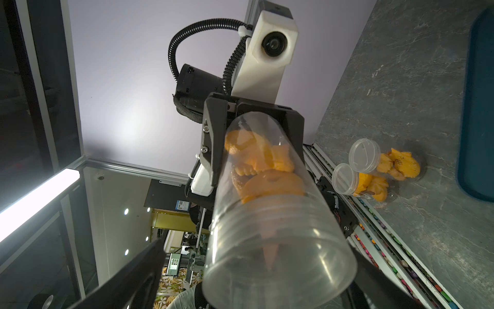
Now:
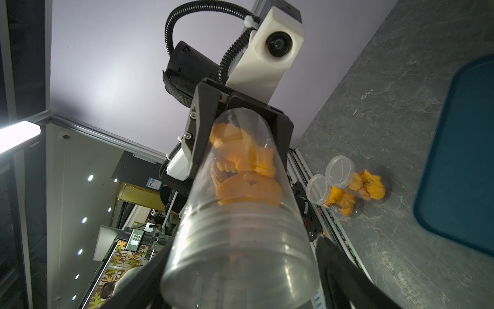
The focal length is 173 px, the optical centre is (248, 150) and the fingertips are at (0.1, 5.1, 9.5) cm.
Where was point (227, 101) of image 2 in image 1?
[235, 109]
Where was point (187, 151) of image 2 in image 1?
[206, 164]
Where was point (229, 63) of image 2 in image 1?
[231, 74]
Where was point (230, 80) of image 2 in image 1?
[234, 89]
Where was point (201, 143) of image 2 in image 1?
[217, 153]
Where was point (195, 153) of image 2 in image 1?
[214, 163]
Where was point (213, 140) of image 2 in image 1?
[228, 147]
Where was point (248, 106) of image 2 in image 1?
[256, 109]
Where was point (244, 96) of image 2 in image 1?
[250, 101]
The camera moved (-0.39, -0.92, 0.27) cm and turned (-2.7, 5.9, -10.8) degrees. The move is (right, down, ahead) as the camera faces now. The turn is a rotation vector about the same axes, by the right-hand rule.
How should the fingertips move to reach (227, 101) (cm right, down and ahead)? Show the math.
Match in image 1: (235, 109)
Lens distortion: small
With the camera's turn undone = (235, 109) rotated by (2.7, -5.9, 10.8) degrees = (226, 96)
Shift in y = 96 - 101 = -5 px, too small to triangulate
Depth by eye ≈ 16.9 cm
Right of the camera ≈ -2.0 cm
Down from the camera ≈ -4.5 cm
Offset = (right, down, depth) - fingertips = (-2.0, -4.5, 16.9) - (0.1, 5.1, 9.5) = (-2.1, -9.6, 7.4) cm
If I closed now, would that point be between the fingertips? no
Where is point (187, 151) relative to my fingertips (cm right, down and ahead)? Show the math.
Match in image 1: (206, 164)
Lens distortion: small
With the camera's turn undone = (206, 164) rotated by (2.7, -5.9, 10.8) degrees = (186, 146)
Shift in y = 146 - 151 = -5 px, too small to triangulate
Depth by eye ≈ 15.9 cm
Right of the camera = (x - centre x) × depth / focal length = (187 - 248) × 15.9 / 173 = -5.6 cm
Down from the camera = (y - centre y) × depth / focal length = (151 - 150) × 15.9 / 173 = 0.1 cm
Offset = (right, down, depth) - fingertips = (-5.6, 0.1, 15.9) - (0.1, 5.1, 9.5) = (-5.7, -5.0, 6.4) cm
If I closed now, would that point be between the fingertips? no
